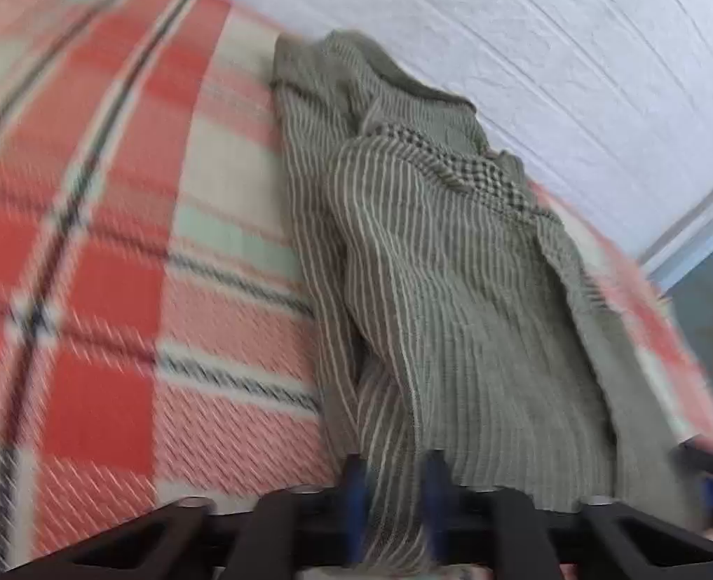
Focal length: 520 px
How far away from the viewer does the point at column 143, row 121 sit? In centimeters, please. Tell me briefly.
Looks like 25.0 cm.
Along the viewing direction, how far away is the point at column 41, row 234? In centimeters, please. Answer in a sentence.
I'd say 16.5 cm.
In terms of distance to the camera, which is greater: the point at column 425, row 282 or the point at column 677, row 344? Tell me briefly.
Farther: the point at column 677, row 344
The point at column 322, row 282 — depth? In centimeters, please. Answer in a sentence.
The depth is 20.2 cm.
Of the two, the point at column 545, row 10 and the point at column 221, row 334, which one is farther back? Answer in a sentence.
The point at column 545, row 10 is deeper.
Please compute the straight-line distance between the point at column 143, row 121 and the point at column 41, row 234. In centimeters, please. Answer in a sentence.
The distance is about 10.8 cm.
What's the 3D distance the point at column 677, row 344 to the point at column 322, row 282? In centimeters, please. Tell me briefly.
Best guess: 55.8 cm.
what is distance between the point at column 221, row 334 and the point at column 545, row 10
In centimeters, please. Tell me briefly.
Looks like 55.6 cm.
